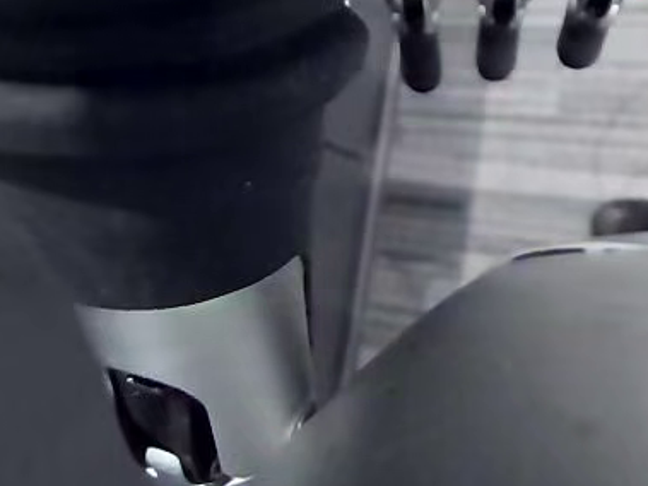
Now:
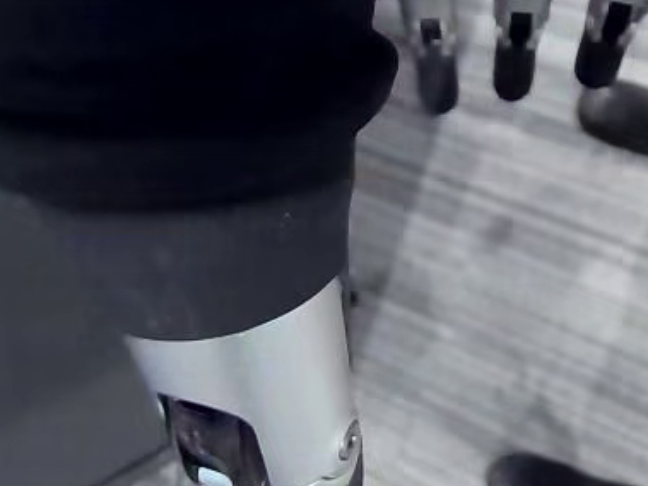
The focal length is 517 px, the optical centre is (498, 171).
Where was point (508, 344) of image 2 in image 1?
out of view
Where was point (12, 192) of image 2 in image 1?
on the gripper
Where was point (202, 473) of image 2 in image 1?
on the gripper
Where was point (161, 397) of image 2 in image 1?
on the gripper
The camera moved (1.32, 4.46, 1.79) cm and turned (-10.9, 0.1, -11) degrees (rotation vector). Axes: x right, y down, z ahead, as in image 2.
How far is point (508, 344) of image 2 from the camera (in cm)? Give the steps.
Match in image 1: out of view, so can't triangulate
Depth by eye ≈ 60.9 cm
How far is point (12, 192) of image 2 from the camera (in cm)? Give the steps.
Match in image 1: it moves with the camera, so can't triangulate
Depth by eye ≈ 4.3 cm
